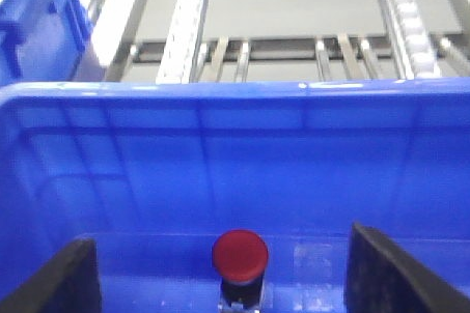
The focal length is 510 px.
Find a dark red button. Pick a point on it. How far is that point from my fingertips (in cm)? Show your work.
Where the fingertips would meet: pixel (221, 270), depth ≈ 11.7 cm
Dark red button: pixel (239, 251), depth ≈ 33.6 cm
Forward = object depth − fingertip depth = 33.6 − 11.7 = 21.9 cm
Right of the fingertips ≈ 1.3 cm
Down from the fingertips ≈ 4.7 cm
Straight-line distance = √(forward² + right² + down²) = √(21.9² + 1.3² + 4.7²) = 22.4 cm
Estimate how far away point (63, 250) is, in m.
0.106
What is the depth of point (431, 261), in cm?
39.7
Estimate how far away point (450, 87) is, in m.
0.307
